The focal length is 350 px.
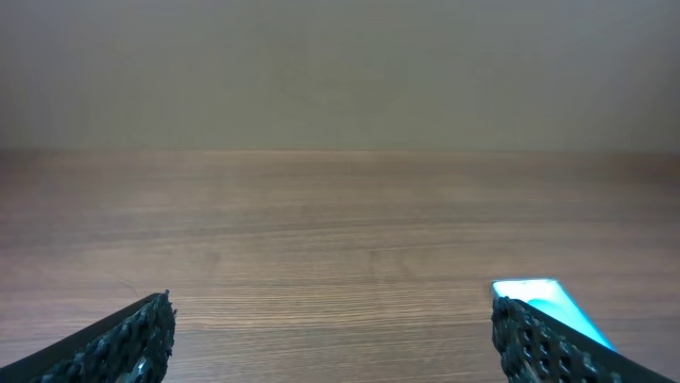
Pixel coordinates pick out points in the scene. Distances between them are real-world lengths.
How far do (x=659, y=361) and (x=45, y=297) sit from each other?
0.54 m

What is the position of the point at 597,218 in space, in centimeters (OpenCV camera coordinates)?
(35.3, 3.5, 46.8)

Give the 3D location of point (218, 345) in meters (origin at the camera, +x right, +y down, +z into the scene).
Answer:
(-0.099, 0.123, 0.278)

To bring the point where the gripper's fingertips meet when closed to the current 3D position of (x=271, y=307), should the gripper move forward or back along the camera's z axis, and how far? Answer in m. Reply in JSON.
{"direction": "forward", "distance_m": 0.218}

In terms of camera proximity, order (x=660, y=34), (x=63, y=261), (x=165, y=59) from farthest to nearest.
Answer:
(x=660, y=34)
(x=165, y=59)
(x=63, y=261)

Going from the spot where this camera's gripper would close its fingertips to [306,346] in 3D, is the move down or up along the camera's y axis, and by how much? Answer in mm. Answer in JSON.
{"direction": "down", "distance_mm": 91}

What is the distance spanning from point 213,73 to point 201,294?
14.54 inches

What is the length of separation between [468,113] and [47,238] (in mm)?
638

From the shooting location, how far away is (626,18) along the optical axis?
556 millimetres

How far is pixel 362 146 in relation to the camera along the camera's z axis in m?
0.63

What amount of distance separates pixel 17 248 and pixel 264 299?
0.933 ft

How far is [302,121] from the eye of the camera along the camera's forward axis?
60.0 cm

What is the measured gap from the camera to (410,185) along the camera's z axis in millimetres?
527

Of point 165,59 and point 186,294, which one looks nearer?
point 186,294

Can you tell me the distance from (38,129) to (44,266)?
35.1cm

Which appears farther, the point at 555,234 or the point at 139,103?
the point at 139,103

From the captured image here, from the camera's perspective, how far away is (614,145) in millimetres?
678

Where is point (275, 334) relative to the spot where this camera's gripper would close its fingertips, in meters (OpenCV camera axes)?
(-0.054, 0.085, 0.194)

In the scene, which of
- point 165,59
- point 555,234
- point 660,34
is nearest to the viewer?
point 555,234

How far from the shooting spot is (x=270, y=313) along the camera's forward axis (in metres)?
0.31

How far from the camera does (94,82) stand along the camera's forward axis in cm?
54.1

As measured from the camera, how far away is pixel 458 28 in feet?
1.78

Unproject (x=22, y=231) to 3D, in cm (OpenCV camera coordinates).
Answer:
(-36.7, 4.5, 39.4)

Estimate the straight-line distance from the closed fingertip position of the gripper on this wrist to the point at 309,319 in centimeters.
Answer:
22.4

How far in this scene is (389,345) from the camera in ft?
0.93

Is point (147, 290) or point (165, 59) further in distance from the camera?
point (165, 59)

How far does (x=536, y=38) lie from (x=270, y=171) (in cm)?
48.6
